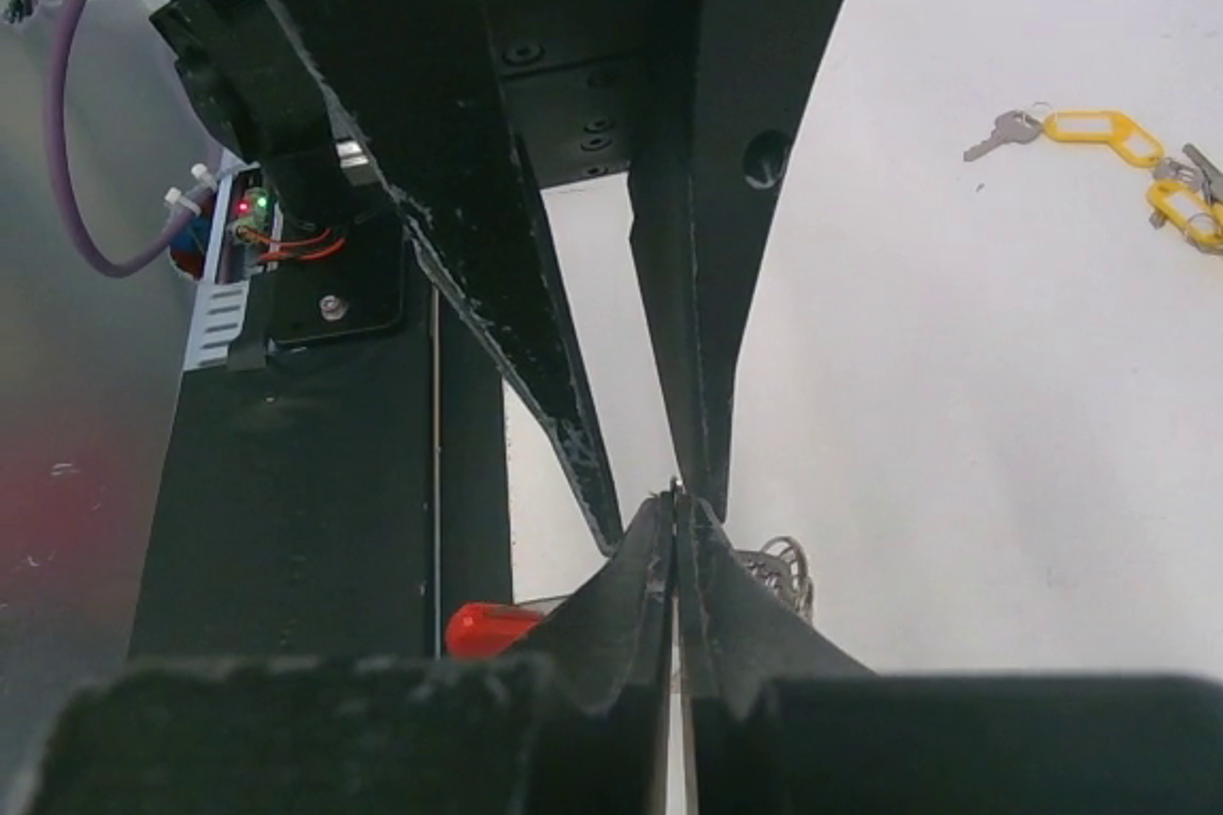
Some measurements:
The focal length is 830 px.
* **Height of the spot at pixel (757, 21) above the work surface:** 0.274 m
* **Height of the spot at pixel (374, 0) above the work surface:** 0.289 m
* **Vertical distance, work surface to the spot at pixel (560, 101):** 0.253 m
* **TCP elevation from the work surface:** 0.203 m
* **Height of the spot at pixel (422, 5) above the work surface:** 0.287 m
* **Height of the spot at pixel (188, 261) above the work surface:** 0.000 m
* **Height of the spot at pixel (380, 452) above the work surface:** 0.000 m
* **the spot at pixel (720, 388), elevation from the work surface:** 0.212 m
